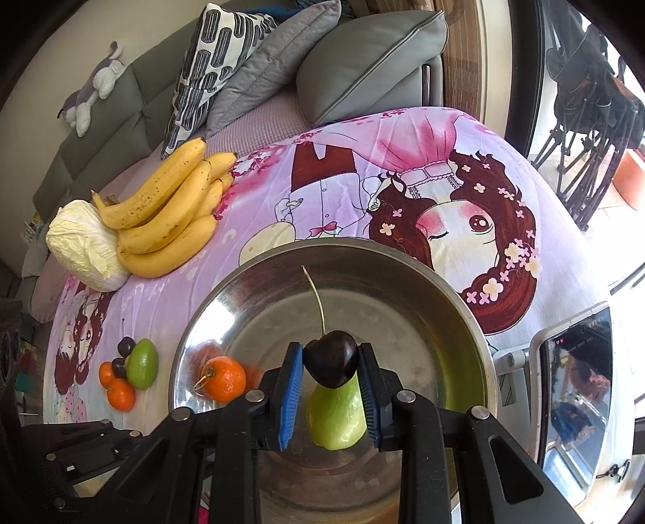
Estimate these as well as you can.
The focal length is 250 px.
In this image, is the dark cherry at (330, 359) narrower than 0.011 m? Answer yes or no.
no

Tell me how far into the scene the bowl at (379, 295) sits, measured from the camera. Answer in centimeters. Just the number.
18.4

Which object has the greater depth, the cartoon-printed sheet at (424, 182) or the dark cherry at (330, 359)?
cartoon-printed sheet

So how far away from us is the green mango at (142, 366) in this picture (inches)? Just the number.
7.7

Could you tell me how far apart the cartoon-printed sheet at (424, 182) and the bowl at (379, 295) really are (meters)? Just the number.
0.134

